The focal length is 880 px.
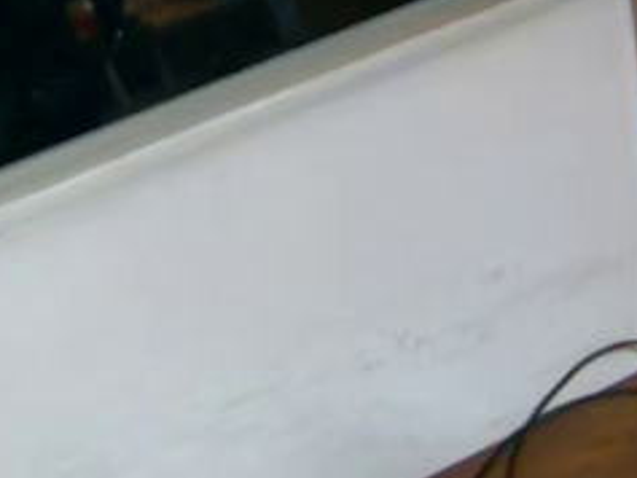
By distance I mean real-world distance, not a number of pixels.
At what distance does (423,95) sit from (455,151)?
0.06 m

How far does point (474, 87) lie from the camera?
25.87 inches

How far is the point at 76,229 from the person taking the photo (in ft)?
1.93

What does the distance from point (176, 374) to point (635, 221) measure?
0.41 meters

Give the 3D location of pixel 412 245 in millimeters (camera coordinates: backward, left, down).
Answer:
(-692, -72, 4)

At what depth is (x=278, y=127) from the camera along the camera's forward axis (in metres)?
0.61

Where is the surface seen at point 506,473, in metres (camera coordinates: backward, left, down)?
(-0.764, -0.156, 0.196)

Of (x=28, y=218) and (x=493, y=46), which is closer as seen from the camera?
(x=28, y=218)

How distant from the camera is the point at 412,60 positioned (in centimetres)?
63.2

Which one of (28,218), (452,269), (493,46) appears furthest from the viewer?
(452,269)

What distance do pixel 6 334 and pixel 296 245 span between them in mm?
216

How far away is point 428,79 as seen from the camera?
0.64 metres

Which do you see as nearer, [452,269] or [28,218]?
[28,218]

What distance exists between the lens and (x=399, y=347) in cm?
72.5

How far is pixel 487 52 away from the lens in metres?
0.65

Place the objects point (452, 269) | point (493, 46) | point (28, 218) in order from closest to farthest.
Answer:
point (28, 218) → point (493, 46) → point (452, 269)

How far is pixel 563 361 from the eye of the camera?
2.606 ft

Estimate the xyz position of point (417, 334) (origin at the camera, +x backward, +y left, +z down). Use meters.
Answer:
(-0.726, -0.079, 0.076)

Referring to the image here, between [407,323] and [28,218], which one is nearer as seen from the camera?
[28,218]

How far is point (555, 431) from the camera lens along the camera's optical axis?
78.9 cm

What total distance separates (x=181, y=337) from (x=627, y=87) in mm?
403

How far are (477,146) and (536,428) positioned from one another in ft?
0.90

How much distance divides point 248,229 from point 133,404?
0.16m
